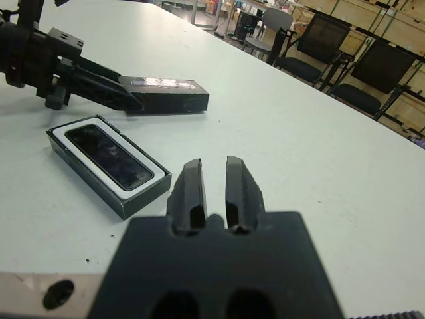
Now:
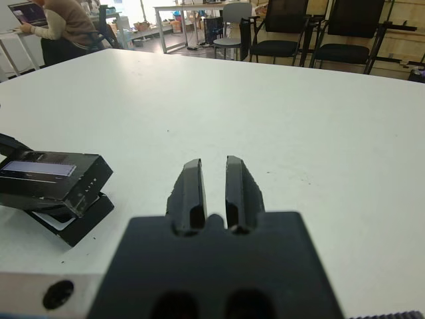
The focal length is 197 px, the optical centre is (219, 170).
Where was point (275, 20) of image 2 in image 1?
[309, 43]
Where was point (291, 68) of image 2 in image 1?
[334, 100]
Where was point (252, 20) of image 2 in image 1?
[288, 33]
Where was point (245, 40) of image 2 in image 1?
[274, 49]
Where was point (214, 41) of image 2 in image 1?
[246, 38]
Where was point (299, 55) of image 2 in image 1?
[319, 84]
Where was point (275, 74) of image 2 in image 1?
[320, 102]
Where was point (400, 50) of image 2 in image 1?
[407, 114]
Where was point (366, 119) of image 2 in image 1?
[401, 180]
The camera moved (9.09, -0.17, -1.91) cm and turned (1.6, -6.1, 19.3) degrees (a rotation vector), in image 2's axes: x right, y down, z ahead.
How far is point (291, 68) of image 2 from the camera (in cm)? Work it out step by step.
In image 1: (334, 100)
Lens distortion: small
Without the rotation = (334, 100) rotated by (-1.6, 6.1, -19.3) degrees = (331, 63)
Shift in x = 331 − 291 = 40 px
Pixels from centre = 331 − 219 = 112 px
Depth = (focal length × move right − pixels from centre × move ahead) ÷ shift = (197 × 9.09 − 112 × (-1.91)) ÷ 40 = (1790.73 − (-213.92)) ÷ 40 = 2004.65 ÷ 40 = 50.1 cm
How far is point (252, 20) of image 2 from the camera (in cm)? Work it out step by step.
In image 1: (288, 33)
Lens distortion: small
Without the rotation = (288, 33) rotated by (-1.6, 6.1, -19.3) degrees = (261, 18)
Shift in x = 261 − 252 = 9 px, too small to triangulate
Depth ≈ 214.5 cm
